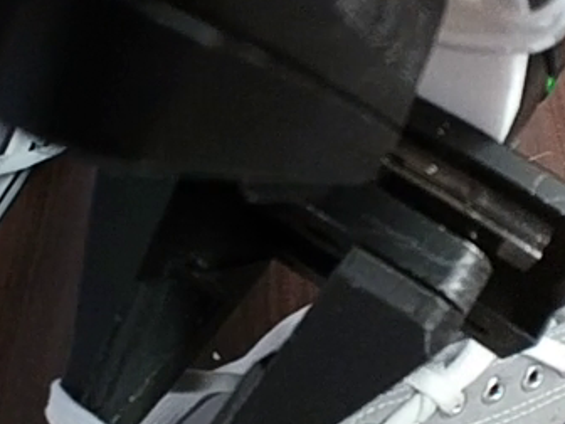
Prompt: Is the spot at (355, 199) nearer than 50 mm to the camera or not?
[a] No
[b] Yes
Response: a

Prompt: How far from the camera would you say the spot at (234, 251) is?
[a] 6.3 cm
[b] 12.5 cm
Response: b

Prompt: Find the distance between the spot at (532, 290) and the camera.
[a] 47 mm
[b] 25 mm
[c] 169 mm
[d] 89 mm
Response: d

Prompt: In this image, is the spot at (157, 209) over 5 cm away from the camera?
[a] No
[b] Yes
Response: b

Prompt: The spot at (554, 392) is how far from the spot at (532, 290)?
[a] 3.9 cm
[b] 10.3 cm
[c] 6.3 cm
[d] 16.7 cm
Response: b

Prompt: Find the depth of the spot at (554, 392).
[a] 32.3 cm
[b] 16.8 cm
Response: b

